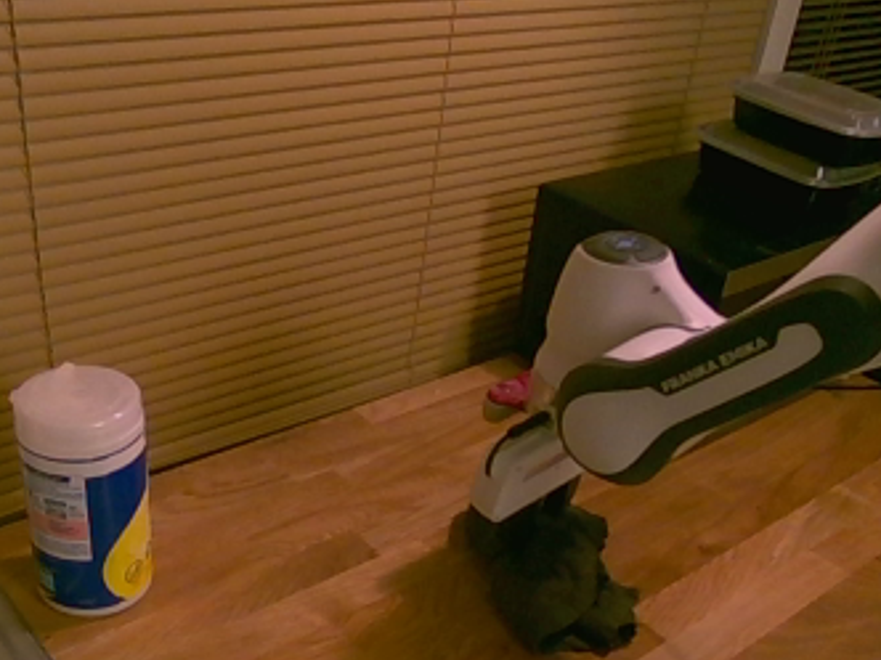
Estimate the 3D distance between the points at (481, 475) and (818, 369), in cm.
33.9
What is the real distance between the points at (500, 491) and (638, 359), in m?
0.20
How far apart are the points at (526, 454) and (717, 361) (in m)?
0.24
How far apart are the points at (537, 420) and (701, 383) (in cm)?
22.0
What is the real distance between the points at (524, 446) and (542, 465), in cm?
4.0
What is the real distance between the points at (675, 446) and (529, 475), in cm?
20.7
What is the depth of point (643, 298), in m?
0.83
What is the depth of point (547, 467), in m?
0.95
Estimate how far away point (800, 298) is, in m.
0.66
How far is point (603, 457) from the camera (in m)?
0.78
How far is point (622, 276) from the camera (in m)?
0.82
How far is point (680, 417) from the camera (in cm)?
73.2
